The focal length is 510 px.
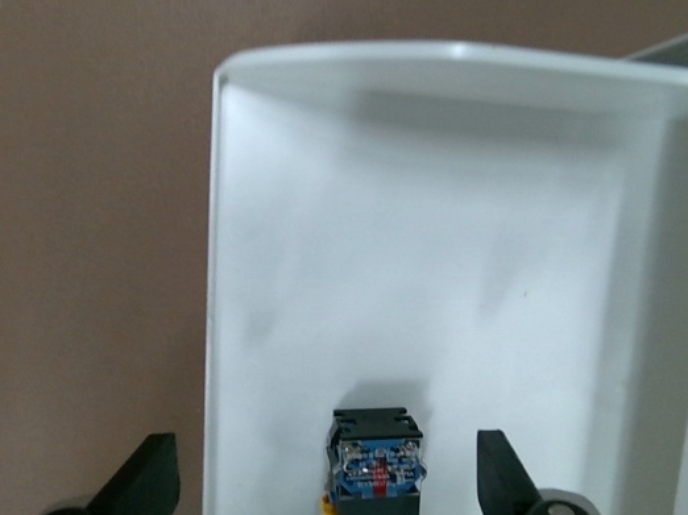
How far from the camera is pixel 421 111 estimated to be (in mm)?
213

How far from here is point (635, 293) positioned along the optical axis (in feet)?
0.784

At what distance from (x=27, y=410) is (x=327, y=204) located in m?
0.201

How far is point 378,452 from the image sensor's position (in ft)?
0.666

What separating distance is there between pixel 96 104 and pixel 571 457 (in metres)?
0.296

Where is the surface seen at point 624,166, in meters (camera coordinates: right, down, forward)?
(0.128, -0.042, 0.228)

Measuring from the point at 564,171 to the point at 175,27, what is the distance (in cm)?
20.3

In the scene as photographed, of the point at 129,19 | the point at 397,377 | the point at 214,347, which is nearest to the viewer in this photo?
the point at 214,347

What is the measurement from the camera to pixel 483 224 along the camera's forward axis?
22.7 centimetres

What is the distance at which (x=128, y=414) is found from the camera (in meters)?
0.281

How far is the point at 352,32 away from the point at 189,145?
0.106 m

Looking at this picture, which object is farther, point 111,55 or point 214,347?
point 111,55

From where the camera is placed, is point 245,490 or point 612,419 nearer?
point 245,490

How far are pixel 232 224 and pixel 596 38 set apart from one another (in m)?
0.239

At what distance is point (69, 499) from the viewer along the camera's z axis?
0.283m

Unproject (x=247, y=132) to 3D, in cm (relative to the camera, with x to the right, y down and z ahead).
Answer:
(-3.8, -4.9, 20.2)

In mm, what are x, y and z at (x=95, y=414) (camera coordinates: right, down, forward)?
(-134, 85, 279)

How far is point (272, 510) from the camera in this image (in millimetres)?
227

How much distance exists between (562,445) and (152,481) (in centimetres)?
19.7

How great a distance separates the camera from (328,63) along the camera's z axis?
0.180 meters

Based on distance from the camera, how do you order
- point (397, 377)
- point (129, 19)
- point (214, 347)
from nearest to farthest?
point (214, 347), point (397, 377), point (129, 19)

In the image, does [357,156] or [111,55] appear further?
[111,55]

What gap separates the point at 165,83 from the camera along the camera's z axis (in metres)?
0.262
